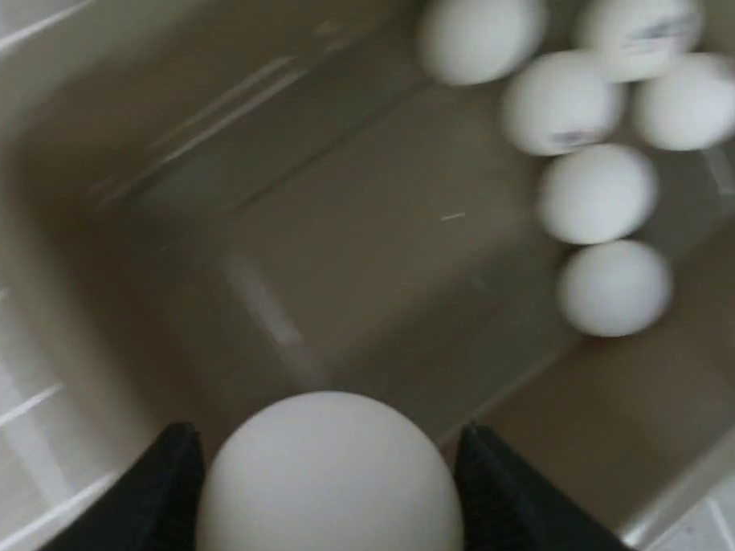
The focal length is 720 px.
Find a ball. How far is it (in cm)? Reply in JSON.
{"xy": [330, 503], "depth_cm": 10.1}
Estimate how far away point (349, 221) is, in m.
0.29
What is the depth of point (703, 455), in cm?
23.3
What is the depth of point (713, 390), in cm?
25.3
